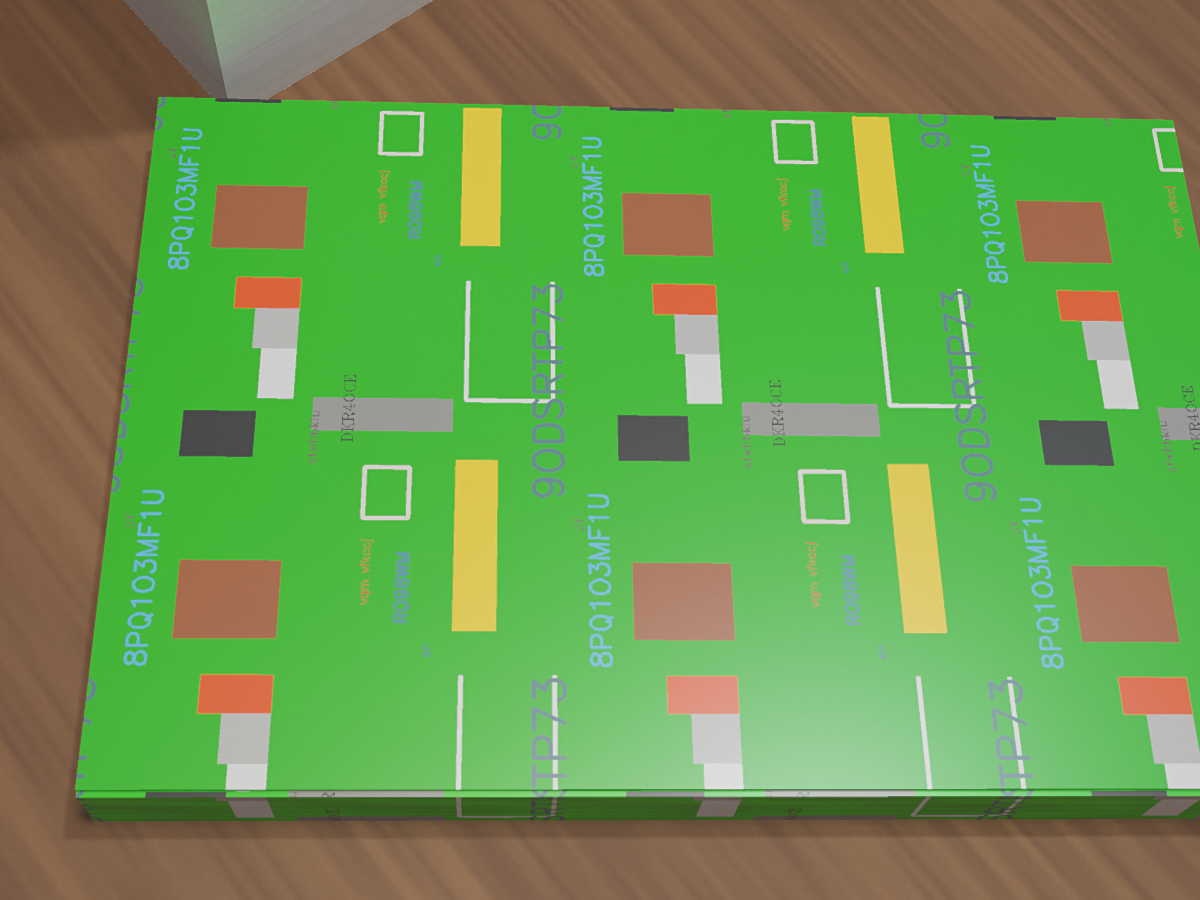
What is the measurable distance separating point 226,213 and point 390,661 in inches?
3.86

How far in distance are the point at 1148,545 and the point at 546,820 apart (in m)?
0.12

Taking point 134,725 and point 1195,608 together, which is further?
point 1195,608

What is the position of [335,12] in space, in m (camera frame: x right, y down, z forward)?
(-0.056, -0.092, 0.362)

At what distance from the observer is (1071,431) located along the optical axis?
32.4 centimetres

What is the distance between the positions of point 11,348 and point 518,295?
0.330ft

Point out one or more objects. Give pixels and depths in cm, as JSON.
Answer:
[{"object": "book", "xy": [652, 469], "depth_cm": 31.6}]

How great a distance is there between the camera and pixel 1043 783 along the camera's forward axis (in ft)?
0.96

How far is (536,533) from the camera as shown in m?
0.31

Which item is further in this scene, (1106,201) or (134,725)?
(1106,201)

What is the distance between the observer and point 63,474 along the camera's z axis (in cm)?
32.6

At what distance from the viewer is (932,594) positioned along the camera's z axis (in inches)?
12.12

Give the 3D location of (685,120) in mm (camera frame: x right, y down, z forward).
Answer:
(17, -67, 352)

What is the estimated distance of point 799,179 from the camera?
347 mm

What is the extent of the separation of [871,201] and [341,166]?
0.348 ft

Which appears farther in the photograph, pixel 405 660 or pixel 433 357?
pixel 433 357

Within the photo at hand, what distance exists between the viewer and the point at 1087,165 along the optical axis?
13.88 inches

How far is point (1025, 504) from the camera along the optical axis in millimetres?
317
